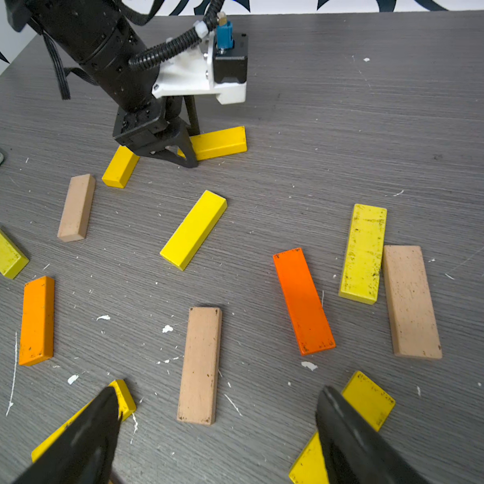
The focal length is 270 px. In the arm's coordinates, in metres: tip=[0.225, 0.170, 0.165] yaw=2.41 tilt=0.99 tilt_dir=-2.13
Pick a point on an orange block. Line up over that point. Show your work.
Orange block: at (302, 299)
Spot straight below the gripper: (269, 403)
Offset right in the picture ≈ 0.036 m
Offset up in the picture ≈ 0.075 m
Picture right, in the arm's axes = (cos(yaw), sin(yaw)) = (cos(2.41), sin(2.41)) = (-0.744, 0.668)
Picture up, in the arm's axes = (-sin(yaw), cos(yaw)) = (-0.668, -0.744)
Move = offset right × picture right + offset up × picture up = 0.036 × (-0.744, 0.668) + 0.075 × (-0.668, -0.744) = (-0.077, -0.032) m
New position = tip + move = (0.225, 0.170) + (-0.077, -0.032) = (0.148, 0.138) m
Length of the move = √((-0.077)² + (-0.032)²) = 0.083 m
Lined up before moving (within 0.02 m)? 0.083 ≥ 0.02, so no
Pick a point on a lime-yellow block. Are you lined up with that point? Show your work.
Lime-yellow block: at (200, 220)
Spot straight below the gripper: (269, 403)
Offset right in the picture ≈ -0.063 m
Offset up in the picture ≈ 0.165 m
Picture right, in the arm's axes = (cos(yaw), sin(yaw)) = (cos(2.41), sin(2.41)) = (-0.744, 0.668)
Picture up, in the arm's axes = (-sin(yaw), cos(yaw)) = (-0.668, -0.744)
Move = offset right × picture right + offset up × picture up = -0.063 × (-0.744, 0.668) + 0.165 × (-0.668, -0.744) = (-0.063, -0.165) m
New position = tip + move = (0.225, 0.170) + (-0.063, -0.165) = (0.162, 0.005) m
Length of the move = √((-0.063)² + (-0.165)²) = 0.177 m
Lined up (within 0.02 m)? 0.177 ≥ 0.02, so no
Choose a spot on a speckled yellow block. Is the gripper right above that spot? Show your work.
Speckled yellow block: at (359, 286)
Spot straight below the gripper: (269, 403)
Offset right in the picture ≈ 0.085 m
Offset up in the picture ≈ 0.084 m
Picture right, in the arm's axes = (cos(yaw), sin(yaw)) = (cos(2.41), sin(2.41)) = (-0.744, 0.668)
Picture up, in the arm's axes = (-sin(yaw), cos(yaw)) = (-0.668, -0.744)
Move = offset right × picture right + offset up × picture up = 0.085 × (-0.744, 0.668) + 0.084 × (-0.668, -0.744) = (-0.119, -0.006) m
New position = tip + move = (0.225, 0.170) + (-0.119, -0.006) = (0.106, 0.164) m
Length of the move = √((-0.119)² + (-0.006)²) = 0.119 m
Lined up (within 0.02 m)? 0.119 ≥ 0.02, so no
